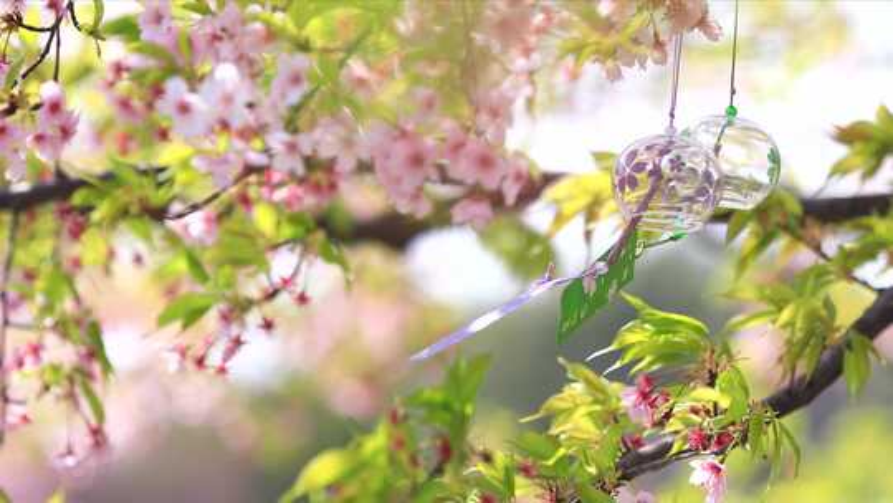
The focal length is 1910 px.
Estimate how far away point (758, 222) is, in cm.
165.1
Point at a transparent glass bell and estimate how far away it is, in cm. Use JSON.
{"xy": [667, 184], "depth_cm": 130.7}
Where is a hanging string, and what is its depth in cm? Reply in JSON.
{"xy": [675, 83], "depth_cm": 136.6}
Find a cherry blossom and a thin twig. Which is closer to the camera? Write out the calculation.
Cherry blossom: pixel (52, 124), depth ≈ 147.5 cm
Thin twig: pixel (210, 196), depth ≈ 164.8 cm
Comparison: 147.5 < 164.8
Closer: cherry blossom
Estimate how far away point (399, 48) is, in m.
1.537
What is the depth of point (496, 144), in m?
1.621
